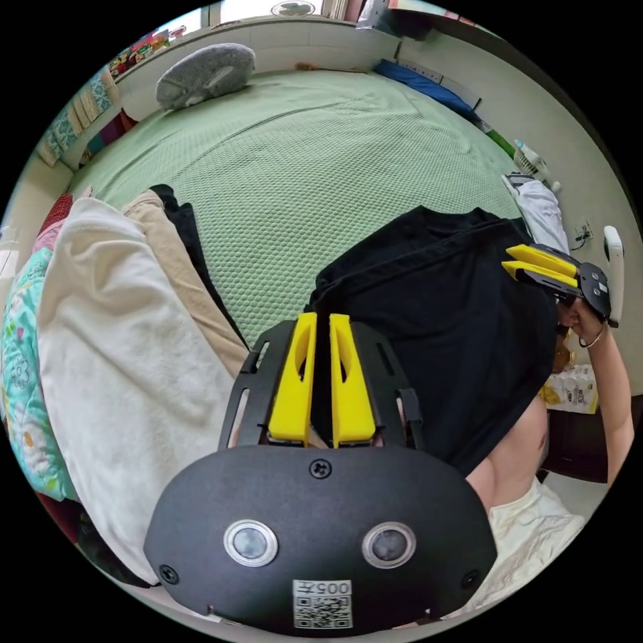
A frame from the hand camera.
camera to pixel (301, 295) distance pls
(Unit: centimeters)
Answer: 23.8 centimeters, roughly.
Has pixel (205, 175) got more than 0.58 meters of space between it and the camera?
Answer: no
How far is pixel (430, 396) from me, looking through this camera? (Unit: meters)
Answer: About 0.233 meters from the camera.
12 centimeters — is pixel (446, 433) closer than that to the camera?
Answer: no
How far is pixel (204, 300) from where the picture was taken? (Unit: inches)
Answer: About 6.1 inches.
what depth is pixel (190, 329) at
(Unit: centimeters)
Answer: 13.1 centimeters from the camera.
